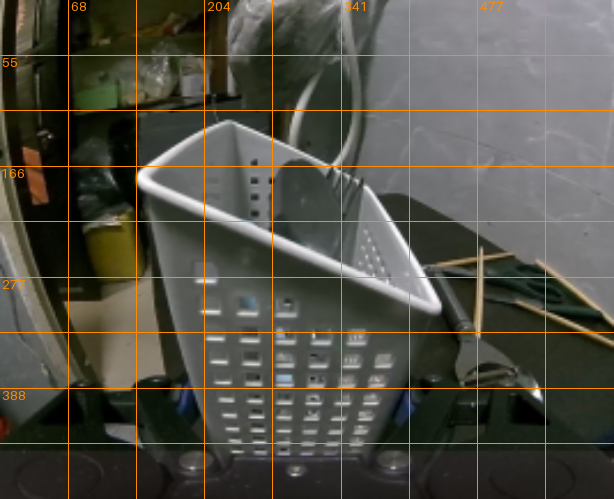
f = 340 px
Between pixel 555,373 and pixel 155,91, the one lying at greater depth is pixel 155,91.
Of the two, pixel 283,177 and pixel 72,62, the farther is pixel 72,62.
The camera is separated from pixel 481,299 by 32.4 cm.
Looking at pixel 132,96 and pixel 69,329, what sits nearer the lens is pixel 69,329.
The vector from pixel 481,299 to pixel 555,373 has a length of 11.5 cm.
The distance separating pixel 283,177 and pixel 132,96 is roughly 189.0 cm.
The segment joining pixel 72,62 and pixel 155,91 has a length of 55.6 cm.
